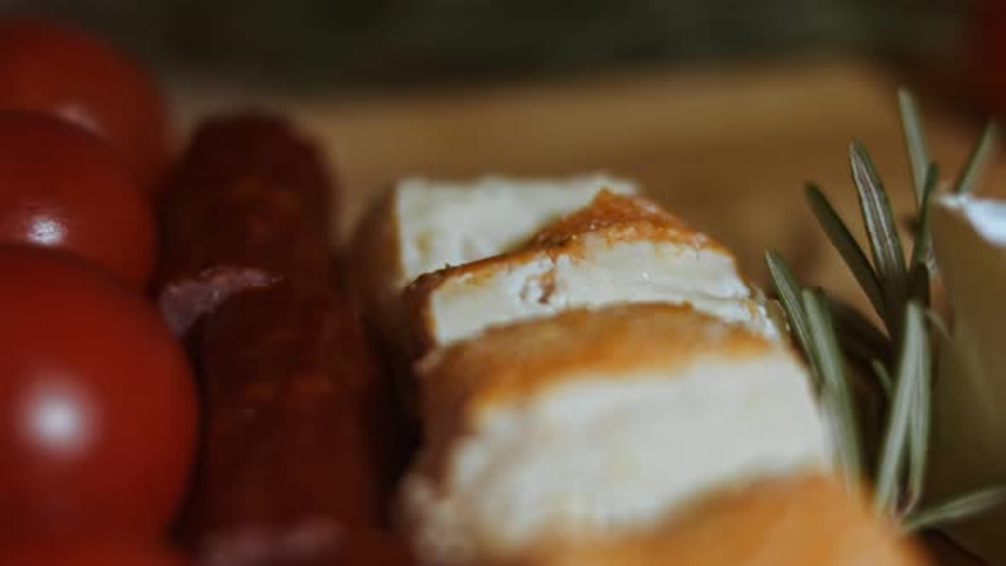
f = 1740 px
What is the direct line distance between the sliced cheese at (x=452, y=229) and the cheese wedge at (x=587, y=273) in millimeters? No need to be exact. Return JSON.
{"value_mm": 24}
